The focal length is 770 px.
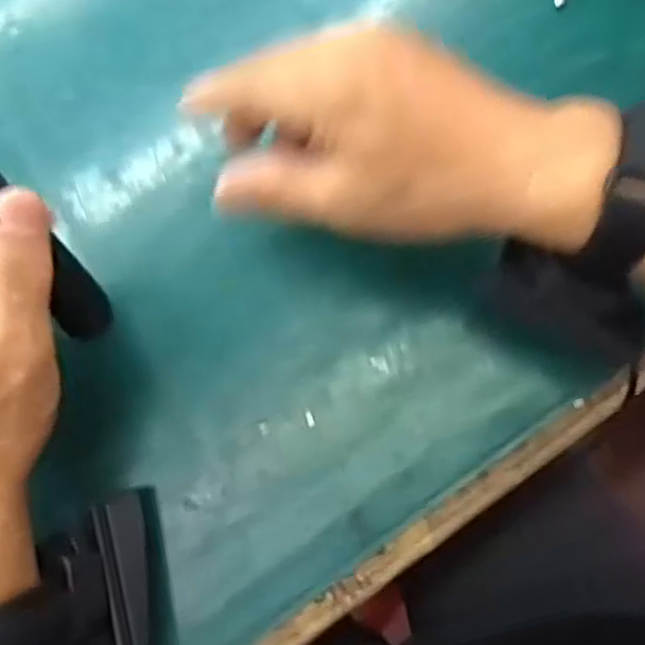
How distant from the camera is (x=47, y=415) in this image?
1.005ft

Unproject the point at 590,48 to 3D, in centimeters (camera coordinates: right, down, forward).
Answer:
(14.4, -14.7, 39.4)

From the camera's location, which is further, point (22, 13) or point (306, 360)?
point (22, 13)

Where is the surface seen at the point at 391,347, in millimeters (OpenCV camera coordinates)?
(34, 11, 372)

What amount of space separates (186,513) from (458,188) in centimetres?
19.8

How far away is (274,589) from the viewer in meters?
0.361

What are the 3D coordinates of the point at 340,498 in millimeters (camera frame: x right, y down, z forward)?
(9, 79, 362)

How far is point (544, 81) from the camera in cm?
39.5

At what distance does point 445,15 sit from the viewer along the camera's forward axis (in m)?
0.398

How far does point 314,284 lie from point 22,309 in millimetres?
138

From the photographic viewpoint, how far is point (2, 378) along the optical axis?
28.4cm

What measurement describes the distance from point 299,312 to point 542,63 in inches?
7.27

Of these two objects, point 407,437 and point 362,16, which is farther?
point 362,16

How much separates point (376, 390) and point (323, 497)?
54mm

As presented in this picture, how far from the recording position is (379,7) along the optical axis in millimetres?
410

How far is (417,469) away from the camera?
14.34 inches

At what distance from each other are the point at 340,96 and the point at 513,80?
6.29 inches

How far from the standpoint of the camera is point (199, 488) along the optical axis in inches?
14.48

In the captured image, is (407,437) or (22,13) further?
(22,13)

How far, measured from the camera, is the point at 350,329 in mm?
373

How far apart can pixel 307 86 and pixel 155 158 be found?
0.146 meters
